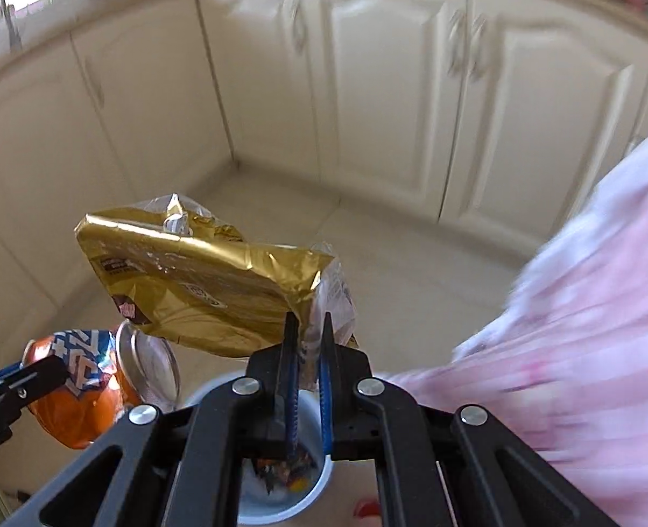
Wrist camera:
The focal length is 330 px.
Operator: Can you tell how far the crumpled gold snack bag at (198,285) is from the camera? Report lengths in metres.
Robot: 0.12
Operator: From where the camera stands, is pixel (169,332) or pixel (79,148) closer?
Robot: pixel (169,332)
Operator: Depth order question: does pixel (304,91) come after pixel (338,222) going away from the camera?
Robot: Nope
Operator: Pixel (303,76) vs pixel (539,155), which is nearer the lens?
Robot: pixel (539,155)
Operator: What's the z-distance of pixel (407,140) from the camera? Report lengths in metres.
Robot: 0.80
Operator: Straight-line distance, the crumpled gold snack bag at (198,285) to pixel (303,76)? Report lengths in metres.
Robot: 0.87
